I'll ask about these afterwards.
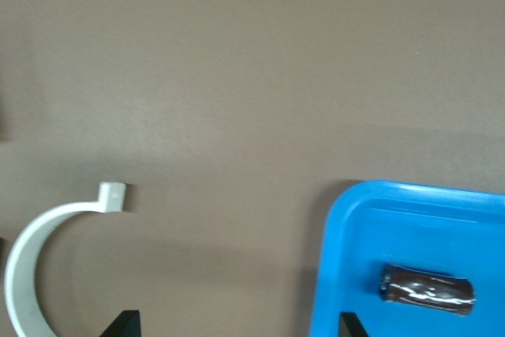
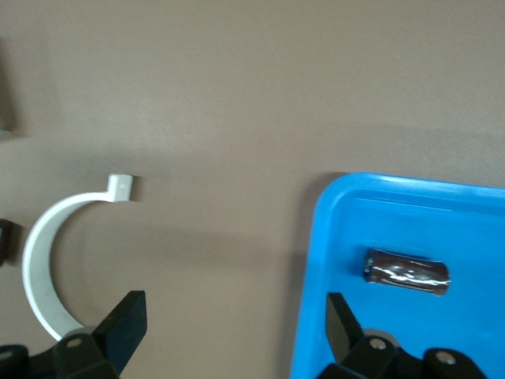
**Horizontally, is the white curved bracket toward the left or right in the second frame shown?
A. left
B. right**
A

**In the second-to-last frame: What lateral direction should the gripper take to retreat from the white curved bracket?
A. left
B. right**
B

